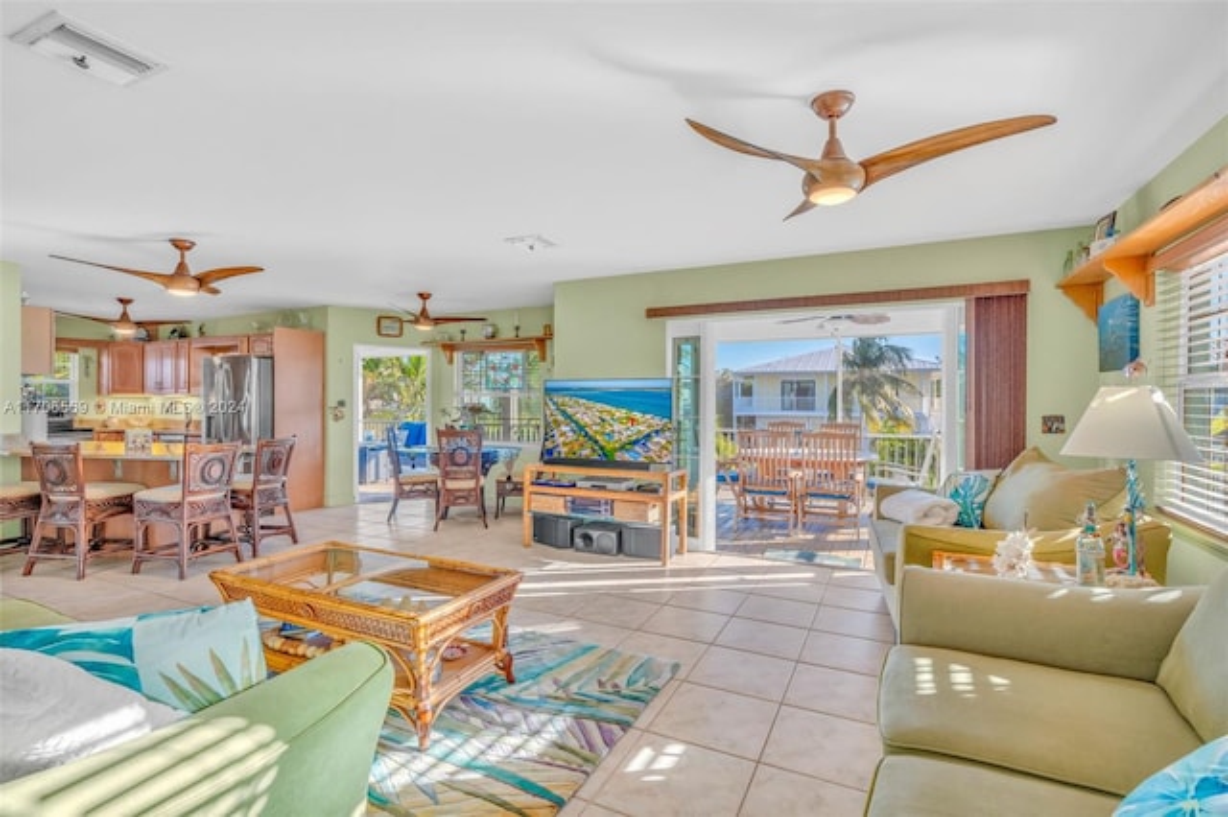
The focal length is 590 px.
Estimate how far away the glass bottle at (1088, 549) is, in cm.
198.2
